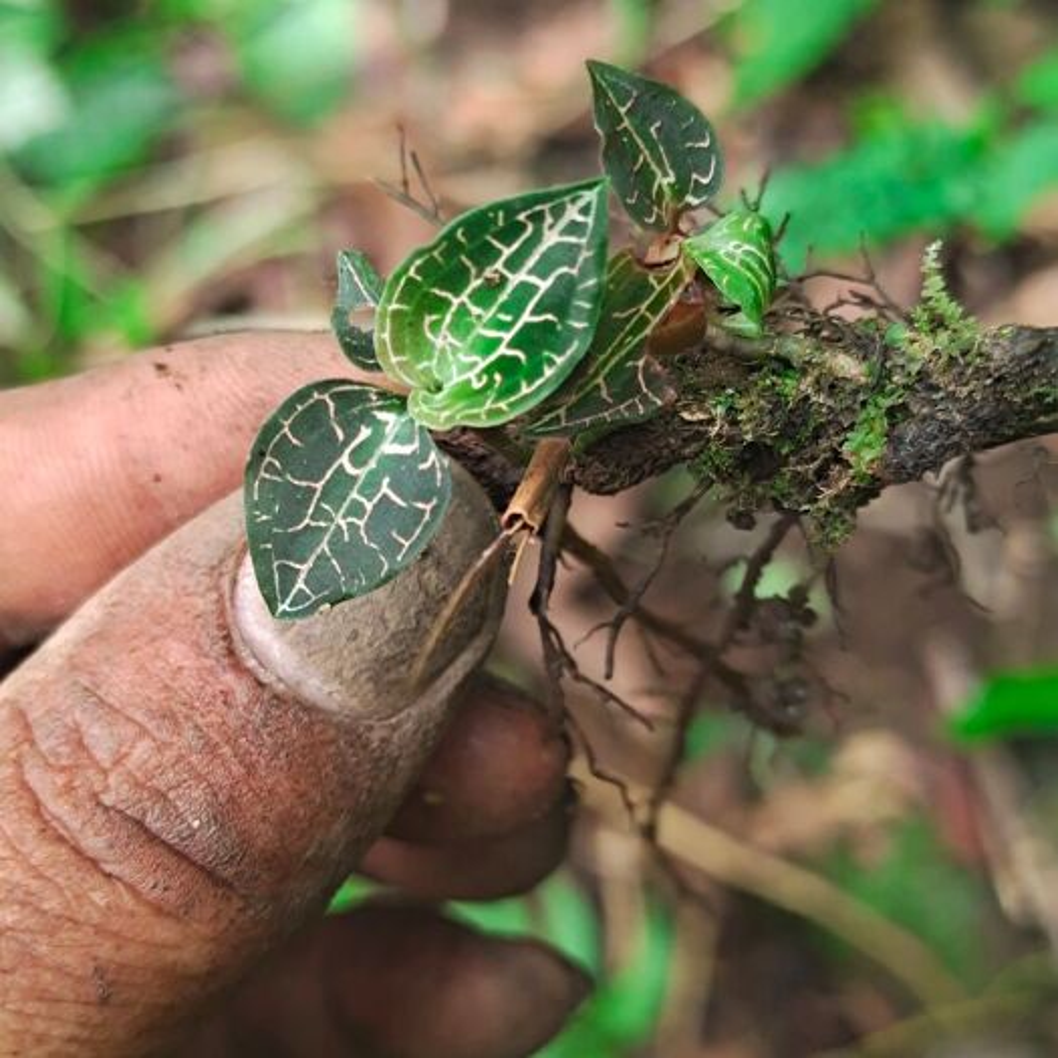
The green moss at 942,313 sits 164 millimeters from the camera.
The z-distance from the camera to the jewel orchid plant is 150 millimeters.
From where the picture was taken, the small green leaf at 496,307 is about 149 millimeters away.
Between the green moss at 942,313 and the small green leaf at 496,307, the distance is 37 millimeters.
The distance from the camera to point 188,863 comes out to 168 millimeters.
Between point 567,218 and point 170,649, the one lying at greater depth is point 170,649.
Measured from the camera, point 289,865 is 172 millimeters away.
